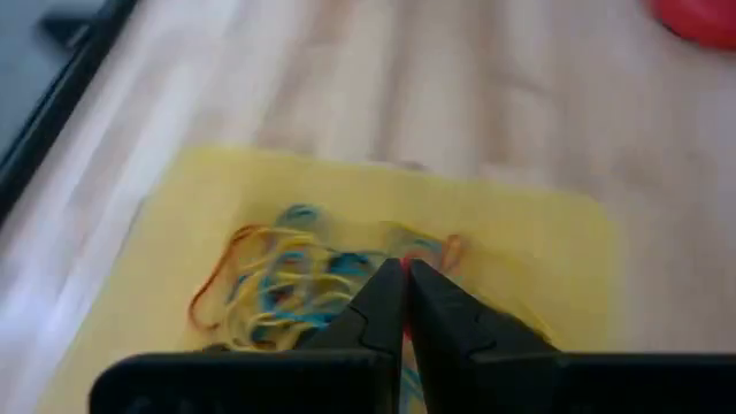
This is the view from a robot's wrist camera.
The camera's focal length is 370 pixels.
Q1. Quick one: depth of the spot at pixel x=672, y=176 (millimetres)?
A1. 241 millimetres

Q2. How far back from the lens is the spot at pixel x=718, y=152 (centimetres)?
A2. 24.2 centimetres

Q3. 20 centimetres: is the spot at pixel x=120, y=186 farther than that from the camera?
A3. yes

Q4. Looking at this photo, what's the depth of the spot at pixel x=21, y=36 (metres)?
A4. 0.450 metres

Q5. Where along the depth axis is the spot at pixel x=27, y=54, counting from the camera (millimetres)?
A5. 430 millimetres

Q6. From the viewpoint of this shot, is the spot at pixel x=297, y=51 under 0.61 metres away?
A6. yes

